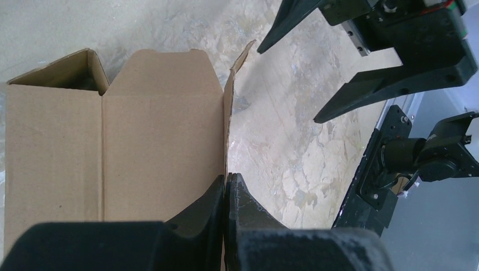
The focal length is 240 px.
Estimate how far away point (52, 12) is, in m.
0.232
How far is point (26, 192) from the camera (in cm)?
15.4
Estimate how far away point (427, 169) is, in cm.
35.9
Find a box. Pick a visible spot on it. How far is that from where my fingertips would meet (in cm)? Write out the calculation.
Where the fingertips would meet: at (230, 177), depth ≈ 14.8 cm
Box: at (115, 153), depth ≈ 16.7 cm
Forward = object depth - fingertip depth = 16.7 - 14.8 = 1.9 cm
Right of the fingertips ≈ -8.0 cm
Down from the fingertips ≈ -1.3 cm
Total distance = sqrt(forward^2 + right^2 + down^2) = sqrt(1.9^2 + (-8.0)^2 + (-1.3)^2) = 8.3 cm
